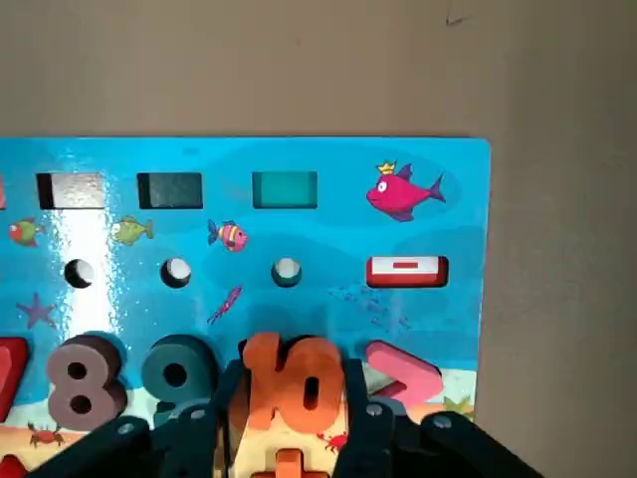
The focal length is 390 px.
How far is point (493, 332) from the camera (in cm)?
16.8
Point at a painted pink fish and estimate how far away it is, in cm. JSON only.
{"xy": [394, 196], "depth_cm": 15.4}
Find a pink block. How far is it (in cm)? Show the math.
Location: (416, 385)
Opposite edges: (368, 362), (437, 395)
Apparent span = sqrt((437 - 368)**2 + (395 - 362)**2) = 76 px
Actual span ~ 3.3 cm
Distance from the camera = focal length * actual span / apparent span = 390 * 3.3 / 76 = 16.9 cm
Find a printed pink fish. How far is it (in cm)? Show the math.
Location: (231, 234)
Opposite edges: (209, 235), (247, 237)
Apparent span = sqrt((247 - 209)**2 + (237 - 235)**2) = 38 px
Actual span ~ 1.5 cm
Distance from the camera = focal length * actual span / apparent span = 390 * 1.5 / 38 = 15.4 cm
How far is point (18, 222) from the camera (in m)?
0.152
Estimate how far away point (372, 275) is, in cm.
16.1
